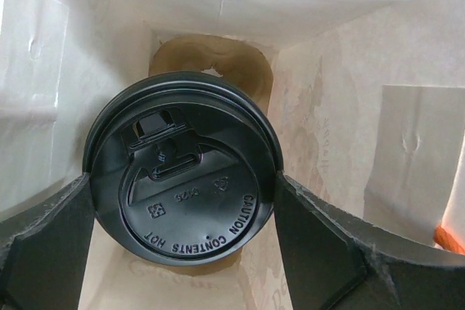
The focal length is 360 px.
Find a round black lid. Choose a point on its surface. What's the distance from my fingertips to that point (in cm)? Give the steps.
Where the fingertips would meet: at (185, 182), depth ≈ 15.0 cm
Round black lid: at (182, 162), depth ≈ 14.1 cm
Ahead = object depth - fingertip depth = 14.1 - 15.0 = -0.9 cm
Right of the fingertips ≈ -0.1 cm
Down from the fingertips ≈ -0.9 cm
Total distance = sqrt(ahead^2 + right^2 + down^2) = sqrt((-0.9)^2 + (-0.1)^2 + (-0.9)^2) = 1.3 cm
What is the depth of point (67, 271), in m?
0.109
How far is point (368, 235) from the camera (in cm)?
8.3
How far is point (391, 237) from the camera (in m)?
0.083
